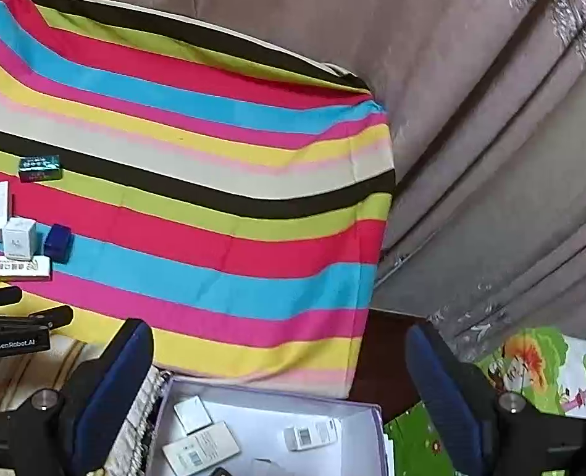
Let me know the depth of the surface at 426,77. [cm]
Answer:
59.9 centimetres
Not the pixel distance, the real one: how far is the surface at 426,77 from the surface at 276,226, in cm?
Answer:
37.1 centimetres
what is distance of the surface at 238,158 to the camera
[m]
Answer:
0.684 metres
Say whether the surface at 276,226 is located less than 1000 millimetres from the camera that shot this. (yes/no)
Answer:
yes
